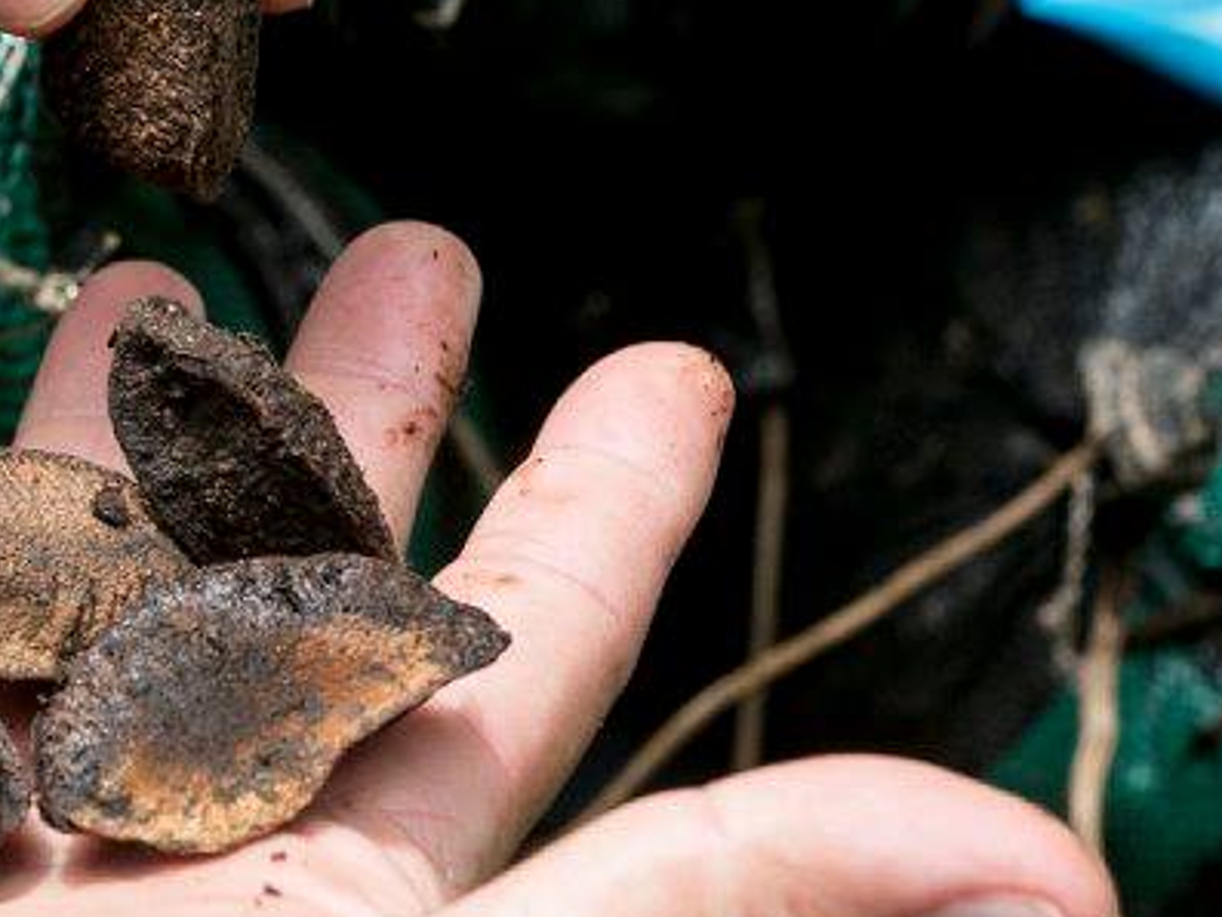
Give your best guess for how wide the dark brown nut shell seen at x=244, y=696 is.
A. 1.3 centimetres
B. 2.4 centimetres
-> B. 2.4 centimetres
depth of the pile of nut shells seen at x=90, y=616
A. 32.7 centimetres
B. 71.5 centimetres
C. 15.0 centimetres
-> A. 32.7 centimetres
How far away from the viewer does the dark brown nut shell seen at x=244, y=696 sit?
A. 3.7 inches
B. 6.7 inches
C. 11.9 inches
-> C. 11.9 inches
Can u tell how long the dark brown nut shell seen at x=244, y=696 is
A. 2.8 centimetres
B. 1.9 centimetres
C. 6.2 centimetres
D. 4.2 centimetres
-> D. 4.2 centimetres
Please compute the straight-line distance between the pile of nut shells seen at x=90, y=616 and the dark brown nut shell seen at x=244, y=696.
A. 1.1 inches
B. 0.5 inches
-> A. 1.1 inches
